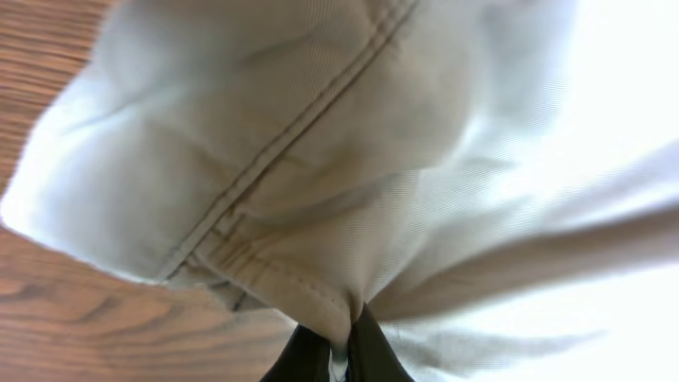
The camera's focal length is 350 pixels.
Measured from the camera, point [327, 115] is 117 millimetres away.
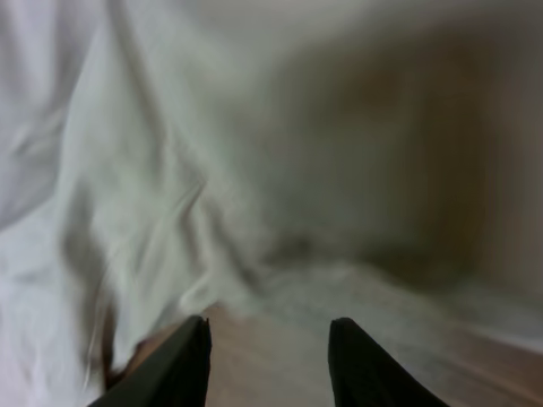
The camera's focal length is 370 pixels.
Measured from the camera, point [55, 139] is 172 millimetres away.
